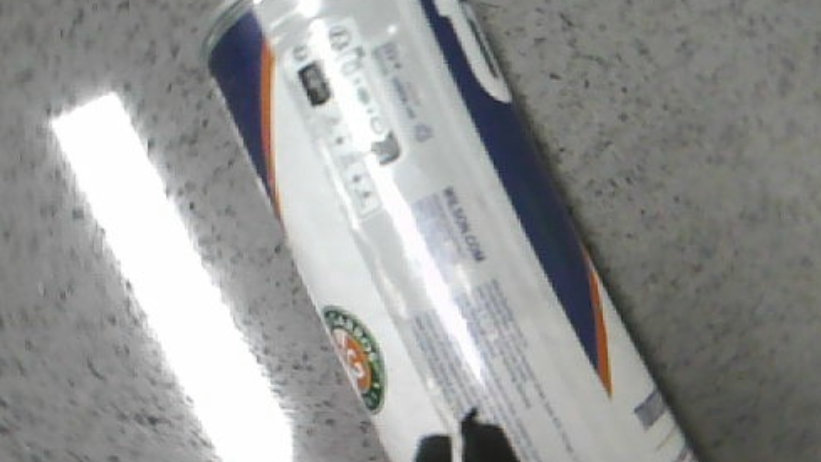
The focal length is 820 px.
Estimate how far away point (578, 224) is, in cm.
27.6
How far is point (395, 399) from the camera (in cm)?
20.2
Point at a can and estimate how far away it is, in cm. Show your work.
Position in the image: (450, 278)
Endpoints: (362, 399), (598, 278)
Span in the image = √((598 - 362)² + (399 - 278)²) = 265 px
True span ≈ 6.7 cm
Depth = focal length × true span / span in the image = 820 × 6.7 / 265 = 20.7 cm
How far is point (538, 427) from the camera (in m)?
0.19
